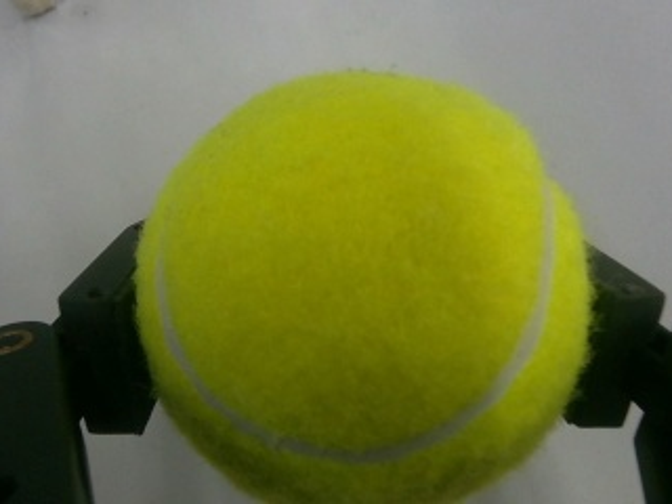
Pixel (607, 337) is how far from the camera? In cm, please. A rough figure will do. 8
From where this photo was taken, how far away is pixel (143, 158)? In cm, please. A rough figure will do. 13
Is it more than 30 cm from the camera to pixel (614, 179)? nope
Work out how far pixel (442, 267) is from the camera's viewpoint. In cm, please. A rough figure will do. 6
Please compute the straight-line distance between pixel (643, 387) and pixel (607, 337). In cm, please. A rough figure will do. 1
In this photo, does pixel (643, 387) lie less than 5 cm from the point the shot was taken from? nope
